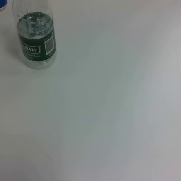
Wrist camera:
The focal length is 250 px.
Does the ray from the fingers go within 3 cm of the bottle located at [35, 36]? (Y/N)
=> N
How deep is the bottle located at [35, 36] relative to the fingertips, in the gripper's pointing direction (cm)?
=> 28.1 cm
